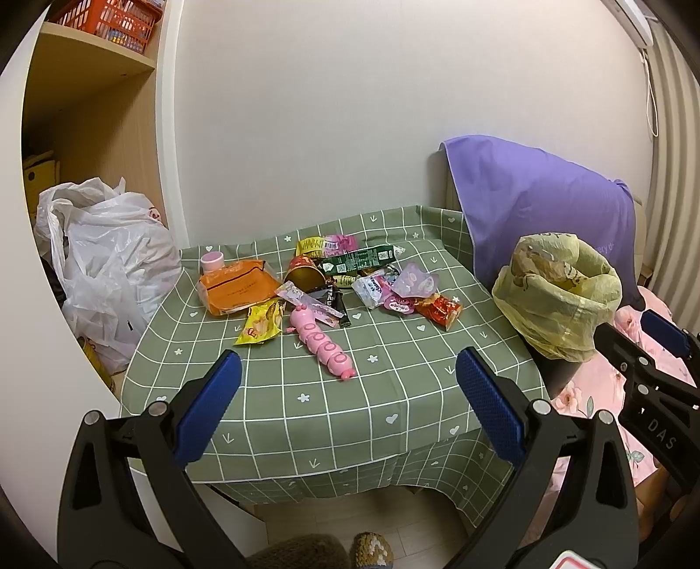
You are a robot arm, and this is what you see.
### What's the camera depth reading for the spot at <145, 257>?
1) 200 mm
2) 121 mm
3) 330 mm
3

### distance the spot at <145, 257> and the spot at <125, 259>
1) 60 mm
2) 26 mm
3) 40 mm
3

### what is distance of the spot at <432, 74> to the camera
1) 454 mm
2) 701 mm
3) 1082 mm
1

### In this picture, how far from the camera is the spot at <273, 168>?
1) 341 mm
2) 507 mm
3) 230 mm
2

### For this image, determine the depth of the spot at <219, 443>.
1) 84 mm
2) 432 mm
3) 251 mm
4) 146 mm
3

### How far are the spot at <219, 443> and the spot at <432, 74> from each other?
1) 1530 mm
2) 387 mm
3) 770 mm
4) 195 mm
3

